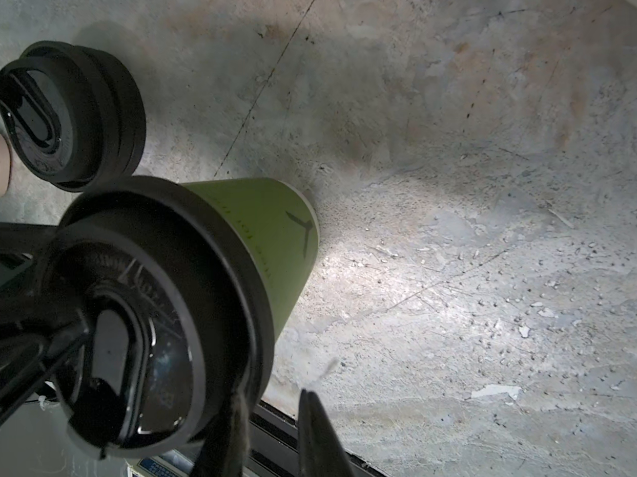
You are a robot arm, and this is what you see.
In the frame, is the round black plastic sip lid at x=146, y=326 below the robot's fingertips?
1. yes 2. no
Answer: 2
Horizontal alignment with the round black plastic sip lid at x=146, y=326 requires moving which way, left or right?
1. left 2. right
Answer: 1
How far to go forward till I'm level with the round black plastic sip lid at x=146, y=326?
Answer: 1.0 cm.
